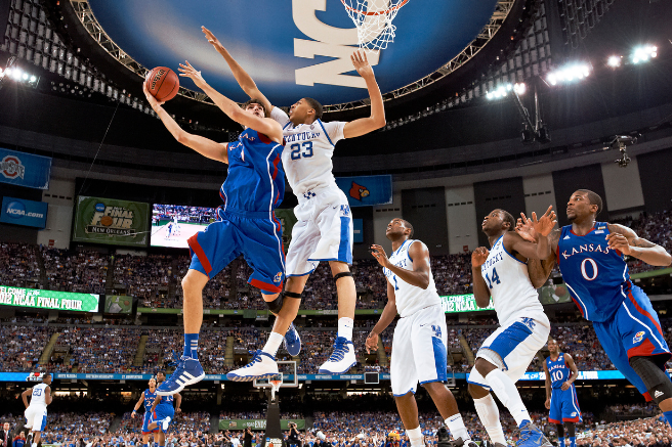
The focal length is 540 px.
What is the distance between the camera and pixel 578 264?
5229 millimetres

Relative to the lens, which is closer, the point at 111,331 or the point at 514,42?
the point at 514,42

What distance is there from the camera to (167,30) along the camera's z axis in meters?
16.3

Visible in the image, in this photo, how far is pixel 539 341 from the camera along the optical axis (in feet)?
18.3

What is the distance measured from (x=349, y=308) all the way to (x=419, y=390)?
96.0 feet

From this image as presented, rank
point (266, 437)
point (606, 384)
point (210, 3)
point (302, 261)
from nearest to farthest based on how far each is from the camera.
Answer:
point (302, 261), point (210, 3), point (266, 437), point (606, 384)

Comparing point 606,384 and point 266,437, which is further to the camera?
point 606,384

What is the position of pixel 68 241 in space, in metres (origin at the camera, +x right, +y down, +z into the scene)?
(-17.19, 1.18, 33.64)

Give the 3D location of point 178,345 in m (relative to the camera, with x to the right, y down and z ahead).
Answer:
(-9.31, 7.21, 31.22)

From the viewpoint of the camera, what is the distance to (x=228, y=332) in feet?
108

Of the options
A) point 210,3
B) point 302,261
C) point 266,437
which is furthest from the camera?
point 266,437

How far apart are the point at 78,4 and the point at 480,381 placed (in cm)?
1685

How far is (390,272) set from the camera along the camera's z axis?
6.21 metres

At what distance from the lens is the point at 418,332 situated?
232 inches

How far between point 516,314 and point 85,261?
33.0 meters

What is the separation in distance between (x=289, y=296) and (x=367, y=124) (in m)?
1.79

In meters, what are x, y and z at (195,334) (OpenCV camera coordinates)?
(-1.31, 1.04, 4.92)

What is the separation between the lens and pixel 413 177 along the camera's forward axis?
37.1 metres

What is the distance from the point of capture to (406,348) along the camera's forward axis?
6.01 metres

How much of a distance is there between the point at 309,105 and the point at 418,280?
81.7 inches

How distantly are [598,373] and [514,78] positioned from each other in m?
15.3

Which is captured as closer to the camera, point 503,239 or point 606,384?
point 503,239

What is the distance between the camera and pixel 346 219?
518 centimetres
